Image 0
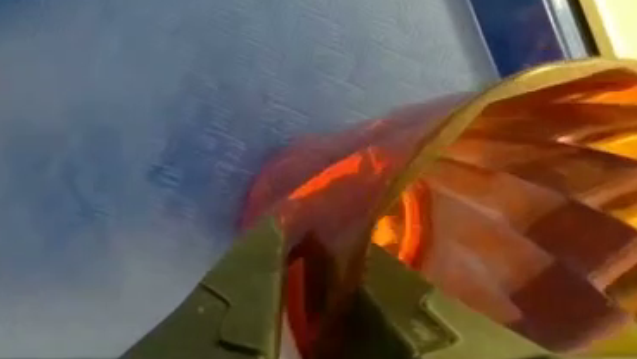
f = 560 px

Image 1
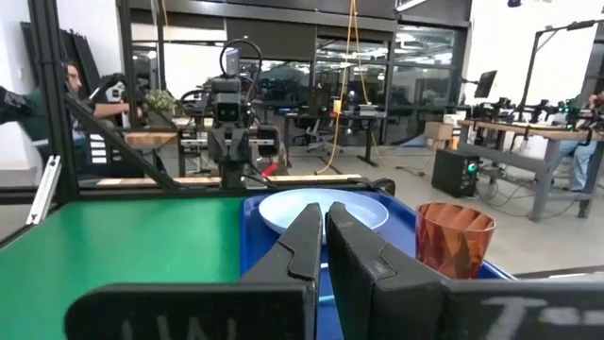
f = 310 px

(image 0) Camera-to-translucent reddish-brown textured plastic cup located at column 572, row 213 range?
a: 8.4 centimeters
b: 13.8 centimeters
b
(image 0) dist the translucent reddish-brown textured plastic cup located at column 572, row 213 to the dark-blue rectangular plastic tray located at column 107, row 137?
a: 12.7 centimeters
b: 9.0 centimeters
a
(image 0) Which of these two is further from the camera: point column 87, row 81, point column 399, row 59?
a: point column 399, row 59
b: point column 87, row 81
a
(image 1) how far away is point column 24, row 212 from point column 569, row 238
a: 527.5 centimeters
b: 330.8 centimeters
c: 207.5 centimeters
b
